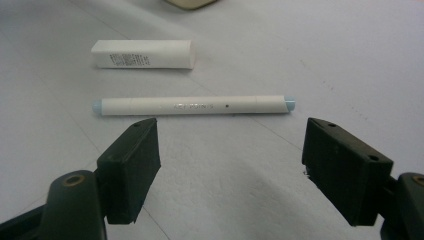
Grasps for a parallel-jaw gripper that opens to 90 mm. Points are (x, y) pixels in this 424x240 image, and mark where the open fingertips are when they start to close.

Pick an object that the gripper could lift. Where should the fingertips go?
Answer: [[193, 127], [195, 95]]

